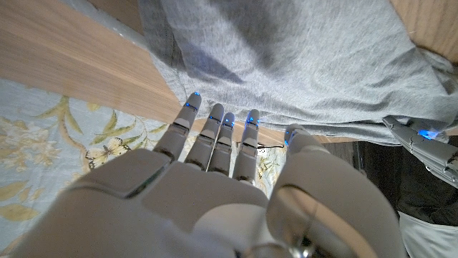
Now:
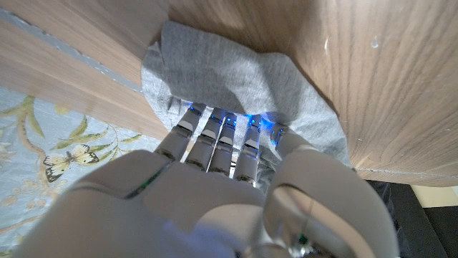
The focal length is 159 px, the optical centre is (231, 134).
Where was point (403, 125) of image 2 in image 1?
out of view
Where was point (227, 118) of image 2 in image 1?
moved
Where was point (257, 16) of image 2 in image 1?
out of view
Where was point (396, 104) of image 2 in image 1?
out of view
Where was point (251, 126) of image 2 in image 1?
moved
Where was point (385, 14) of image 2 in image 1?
out of view
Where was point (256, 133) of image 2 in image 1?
moved
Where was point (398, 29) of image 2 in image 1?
out of view
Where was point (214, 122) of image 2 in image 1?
moved
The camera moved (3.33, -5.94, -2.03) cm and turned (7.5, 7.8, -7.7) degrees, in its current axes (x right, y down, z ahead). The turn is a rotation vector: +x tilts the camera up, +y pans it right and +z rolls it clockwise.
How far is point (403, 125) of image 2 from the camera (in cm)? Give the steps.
In image 1: out of view, so can't triangulate
Depth ~ 19.8 cm
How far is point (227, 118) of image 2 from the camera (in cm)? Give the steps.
In image 1: it moved, so can't triangulate
Depth ~ 13.8 cm
